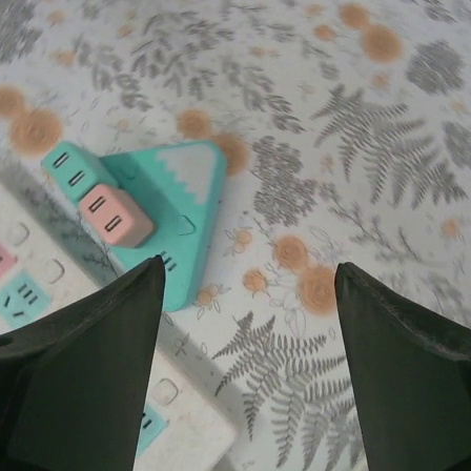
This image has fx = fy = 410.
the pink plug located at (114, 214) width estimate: 34 millimetres
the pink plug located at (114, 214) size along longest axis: 49 millimetres
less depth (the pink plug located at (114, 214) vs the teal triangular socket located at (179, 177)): The pink plug
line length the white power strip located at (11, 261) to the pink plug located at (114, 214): 107 millimetres
